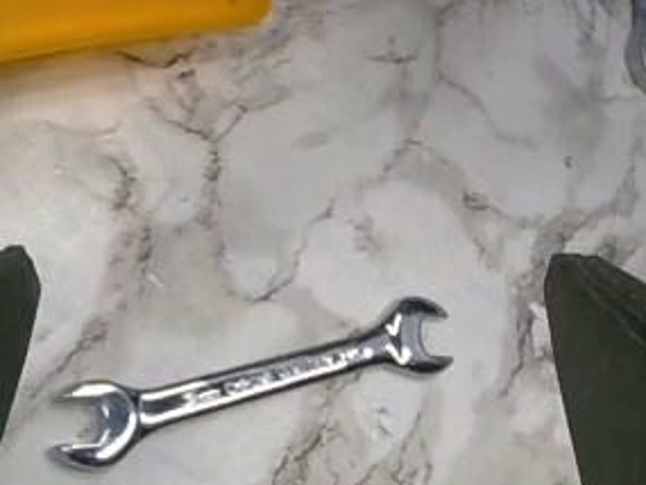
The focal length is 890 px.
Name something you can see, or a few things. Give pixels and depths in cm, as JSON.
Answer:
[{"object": "small wrench", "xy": [255, 381], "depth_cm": 28.8}]

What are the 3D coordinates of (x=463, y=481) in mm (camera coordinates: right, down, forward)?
(50, 84, 322)

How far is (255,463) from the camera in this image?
28.3 cm

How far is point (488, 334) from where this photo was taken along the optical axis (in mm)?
351

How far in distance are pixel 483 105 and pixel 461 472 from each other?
163mm

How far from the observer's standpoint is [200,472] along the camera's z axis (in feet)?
0.895

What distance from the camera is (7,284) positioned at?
0.442 ft

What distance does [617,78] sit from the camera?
45.9 centimetres

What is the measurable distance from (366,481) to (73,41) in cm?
17.0

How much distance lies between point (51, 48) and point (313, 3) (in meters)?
0.132

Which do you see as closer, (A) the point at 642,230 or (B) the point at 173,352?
(B) the point at 173,352

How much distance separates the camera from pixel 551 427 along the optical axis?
35.2 cm

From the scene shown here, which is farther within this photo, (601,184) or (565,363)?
(601,184)

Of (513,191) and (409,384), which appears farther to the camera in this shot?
(513,191)

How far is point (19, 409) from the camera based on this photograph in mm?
251

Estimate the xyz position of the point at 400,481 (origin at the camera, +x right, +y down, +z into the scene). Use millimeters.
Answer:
(26, 81, 308)

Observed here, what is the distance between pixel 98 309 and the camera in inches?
10.74
